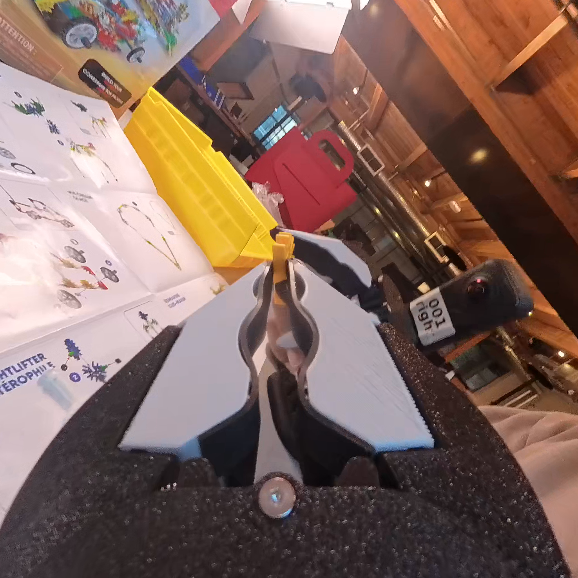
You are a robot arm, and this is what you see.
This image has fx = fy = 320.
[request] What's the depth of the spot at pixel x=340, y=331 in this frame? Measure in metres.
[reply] 0.095
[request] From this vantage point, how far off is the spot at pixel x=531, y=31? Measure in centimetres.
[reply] 297.2
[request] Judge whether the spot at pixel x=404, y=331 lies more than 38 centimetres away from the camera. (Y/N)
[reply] N
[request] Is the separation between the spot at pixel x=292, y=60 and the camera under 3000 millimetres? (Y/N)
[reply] N
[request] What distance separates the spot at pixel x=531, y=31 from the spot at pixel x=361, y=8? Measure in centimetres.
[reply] 372.2
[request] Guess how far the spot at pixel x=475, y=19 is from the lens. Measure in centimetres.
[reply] 339.2
